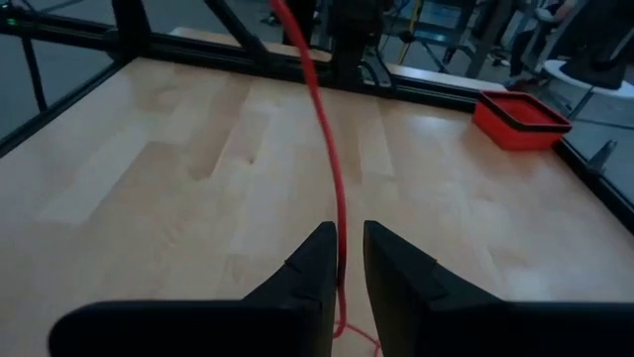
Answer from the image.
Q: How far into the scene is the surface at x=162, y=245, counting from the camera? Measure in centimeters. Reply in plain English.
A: In camera coordinates, the surface at x=162, y=245 has a depth of 28 cm.
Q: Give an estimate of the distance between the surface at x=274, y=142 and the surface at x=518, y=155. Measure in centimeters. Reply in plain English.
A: The actual distance between the surface at x=274, y=142 and the surface at x=518, y=155 is close to 38 cm.
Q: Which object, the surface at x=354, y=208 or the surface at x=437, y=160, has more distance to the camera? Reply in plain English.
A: In terms of distance to the camera, between the surface at x=354, y=208 and the surface at x=437, y=160 the larger belongs to the surface at x=437, y=160.
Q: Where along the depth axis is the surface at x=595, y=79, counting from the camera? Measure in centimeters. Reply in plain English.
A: The estimated depth of the surface at x=595, y=79 from the camera is 143 cm.
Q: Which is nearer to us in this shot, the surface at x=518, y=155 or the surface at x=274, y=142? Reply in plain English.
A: Of the surface at x=274, y=142 and the surface at x=518, y=155, the one nearer the lens is the surface at x=274, y=142.
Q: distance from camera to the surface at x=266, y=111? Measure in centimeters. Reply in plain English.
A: As far as I can tell, the surface at x=266, y=111 is 48 cm from the camera.
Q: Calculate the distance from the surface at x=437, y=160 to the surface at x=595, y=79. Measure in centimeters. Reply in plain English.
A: Straight-line distance, the surface at x=437, y=160 to the surface at x=595, y=79: 151 cm.
